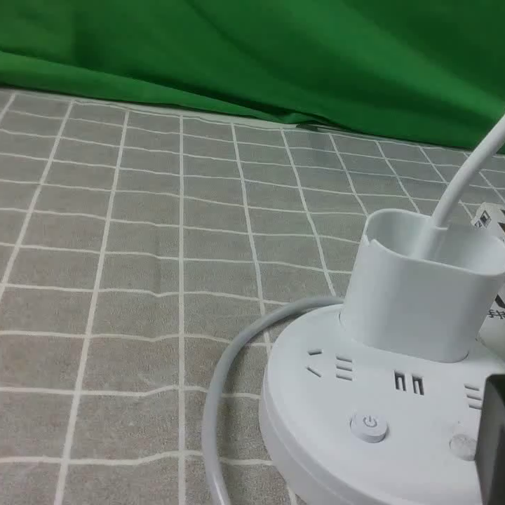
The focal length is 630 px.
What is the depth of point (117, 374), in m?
0.314
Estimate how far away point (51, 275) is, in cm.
36.9
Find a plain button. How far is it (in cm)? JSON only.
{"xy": [463, 445], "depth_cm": 27.5}
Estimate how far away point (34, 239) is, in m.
0.395
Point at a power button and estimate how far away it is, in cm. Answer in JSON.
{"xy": [369, 427], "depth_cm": 27.1}
